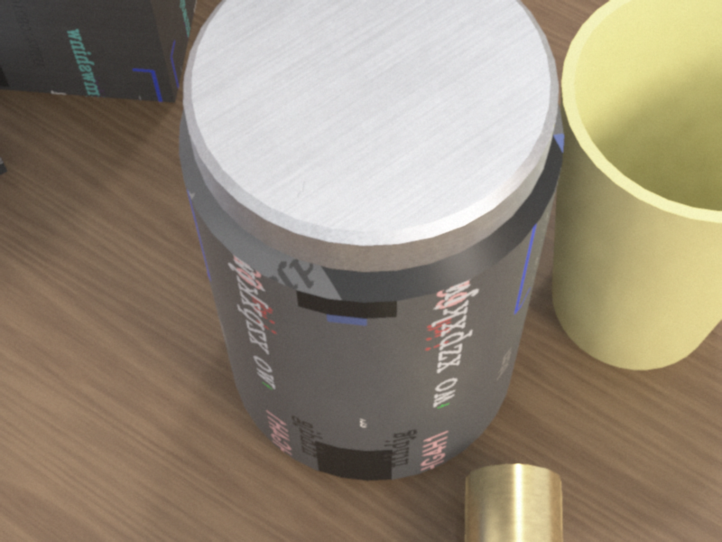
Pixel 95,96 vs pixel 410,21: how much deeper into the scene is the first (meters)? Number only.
0.16

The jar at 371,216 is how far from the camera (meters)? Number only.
0.25

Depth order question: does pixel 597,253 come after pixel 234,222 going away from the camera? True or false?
true

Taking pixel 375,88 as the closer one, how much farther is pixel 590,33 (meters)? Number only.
0.05

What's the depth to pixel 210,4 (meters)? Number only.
0.45

